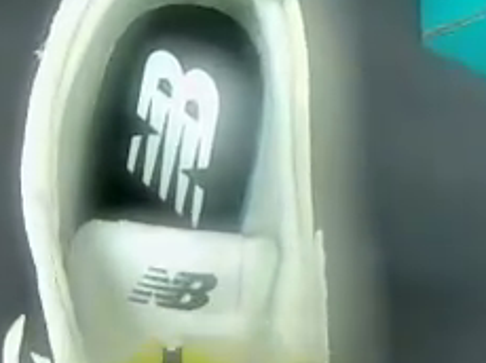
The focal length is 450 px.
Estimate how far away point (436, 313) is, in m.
0.218
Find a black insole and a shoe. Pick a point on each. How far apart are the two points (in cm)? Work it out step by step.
Black insole: at (180, 96), depth ≈ 15.3 cm
Shoe: at (176, 241), depth ≈ 12.0 cm
Difference in the image plane ≈ 4.6 cm
Depth difference = 15.3 − 12.0 = 3.3 cm
Total distance = √(difference in the image plane² + depth difference²) = √(4.6² + 3.3²) = 5.7 cm
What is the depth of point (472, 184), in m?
0.219
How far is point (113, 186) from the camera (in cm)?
15.6
